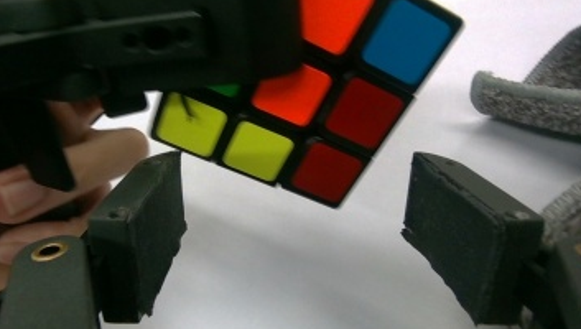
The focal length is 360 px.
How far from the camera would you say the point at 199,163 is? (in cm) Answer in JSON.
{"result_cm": 27.6}
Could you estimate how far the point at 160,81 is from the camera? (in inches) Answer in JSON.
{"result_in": 2.3}
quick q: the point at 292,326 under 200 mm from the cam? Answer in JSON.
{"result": true}
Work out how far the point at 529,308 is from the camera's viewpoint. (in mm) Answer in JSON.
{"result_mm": 85}
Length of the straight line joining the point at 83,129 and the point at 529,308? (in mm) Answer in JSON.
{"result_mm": 157}
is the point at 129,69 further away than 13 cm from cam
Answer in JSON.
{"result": false}
